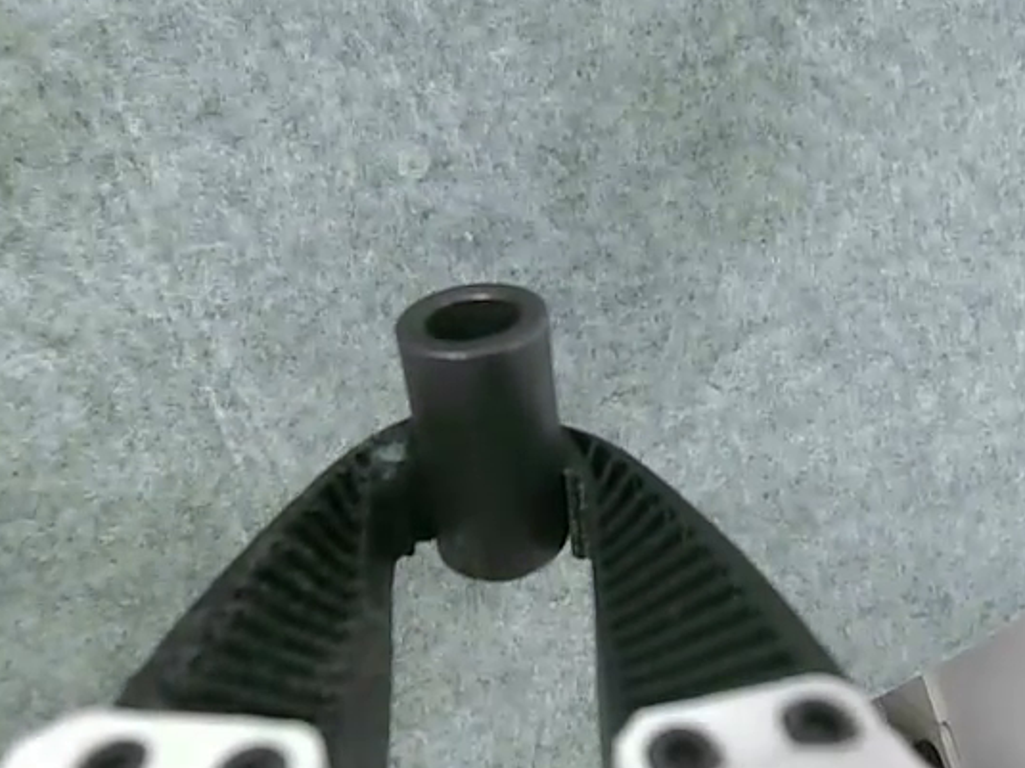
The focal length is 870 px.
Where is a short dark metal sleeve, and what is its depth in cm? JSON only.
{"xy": [487, 435], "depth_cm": 11.6}
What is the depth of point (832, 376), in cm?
29.9
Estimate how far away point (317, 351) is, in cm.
24.9
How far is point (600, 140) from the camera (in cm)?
27.3
